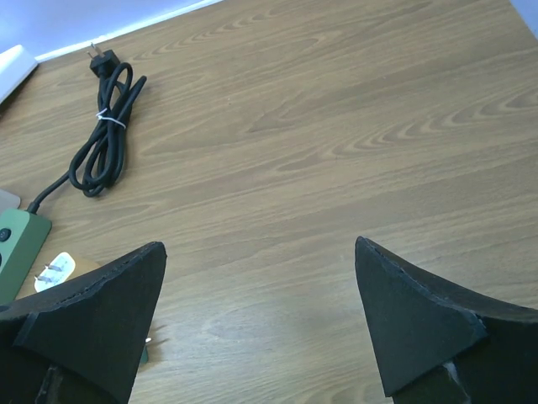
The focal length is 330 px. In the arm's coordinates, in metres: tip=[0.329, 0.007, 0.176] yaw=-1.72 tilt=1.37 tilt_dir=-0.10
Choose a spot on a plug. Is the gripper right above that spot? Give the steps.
Plug: at (103, 63)
Going straight down, the gripper lands at: (310, 308)
Error right in the picture ≈ -0.253 m
Error up in the picture ≈ 0.330 m
Picture right, in the arm's axes = (cos(yaw), sin(yaw)) = (cos(-1.72), sin(-1.72)) = (-0.149, -0.989)
Picture up, in the arm's axes = (-sin(yaw), cos(yaw)) = (0.989, -0.149)
Move = error right × picture right + error up × picture up = -0.253 × (-0.149, -0.989) + 0.330 × (0.989, -0.149) = (0.364, 0.201) m
New position = tip + move = (0.329, 0.007) + (0.364, 0.201) = (0.693, 0.208) m
Distance to move = √(0.364² + 0.201²) = 0.416 m
Lined up (within 0.02 m)? 0.416 ≥ 0.02, so no
